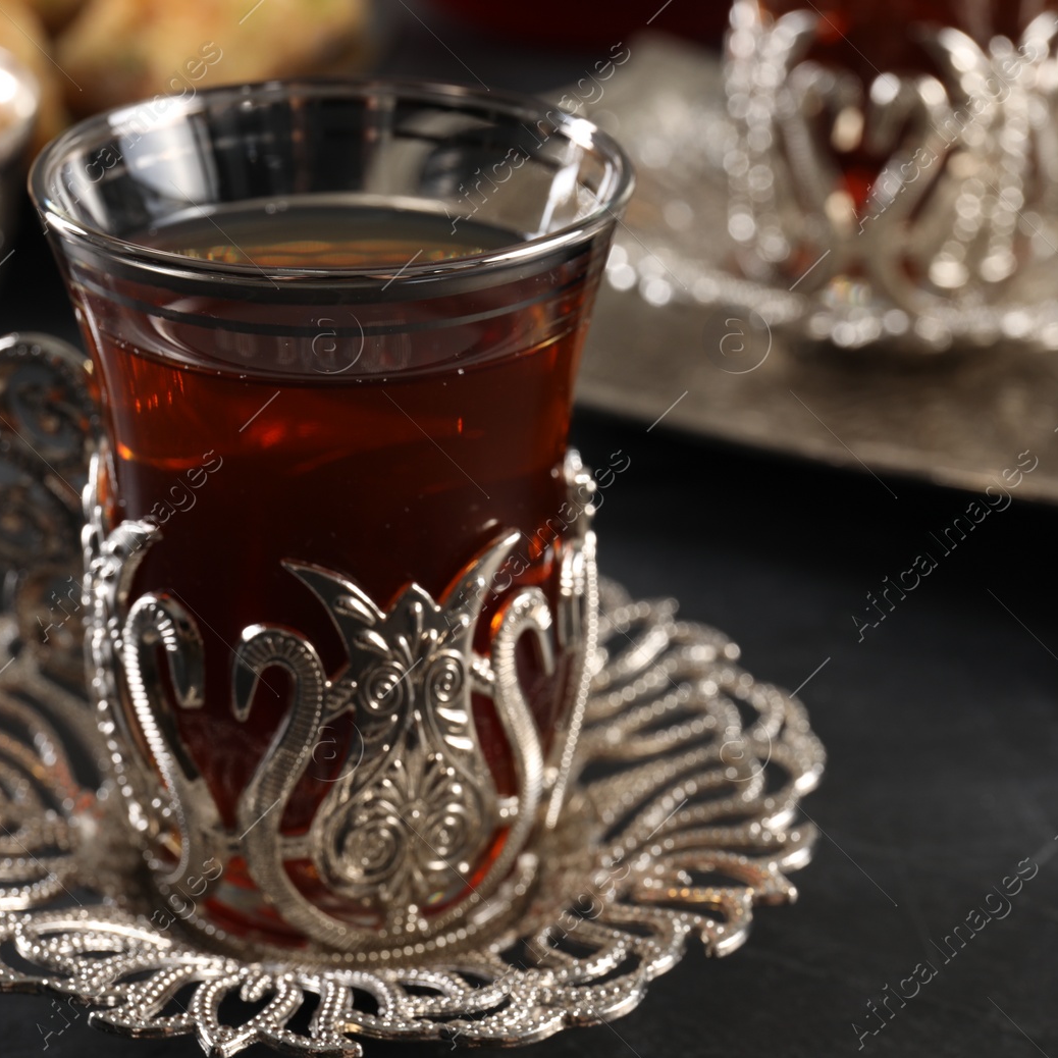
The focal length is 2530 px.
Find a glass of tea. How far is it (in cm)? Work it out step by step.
Pixel: (337, 491)
Opposite edges: (331, 87), (351, 961)
Apparent size = √((351 − 331)² + (961 − 87)²) = 874 px
Physical size ≈ 9.3 cm
Depth = focal length × physical size / apparent size = 2530 × 9.3 / 874 = 26.9 cm
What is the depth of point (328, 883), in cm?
27.4
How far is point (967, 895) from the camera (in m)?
0.303
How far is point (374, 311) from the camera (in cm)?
24.7
